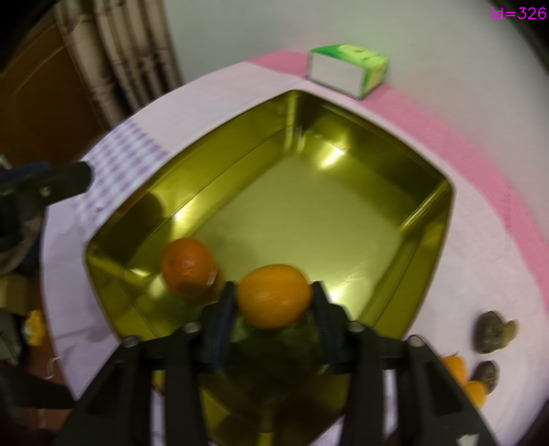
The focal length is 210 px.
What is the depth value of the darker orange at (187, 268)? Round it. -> About 5in.
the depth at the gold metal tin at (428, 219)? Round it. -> About 6in.
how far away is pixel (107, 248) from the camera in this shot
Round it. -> About 5in.
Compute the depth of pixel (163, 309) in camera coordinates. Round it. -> About 5in.
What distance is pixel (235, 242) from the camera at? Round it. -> About 6in.
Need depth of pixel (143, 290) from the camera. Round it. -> About 5in.
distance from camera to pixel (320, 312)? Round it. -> About 4in.
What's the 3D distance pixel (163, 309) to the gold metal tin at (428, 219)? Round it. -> About 9in.
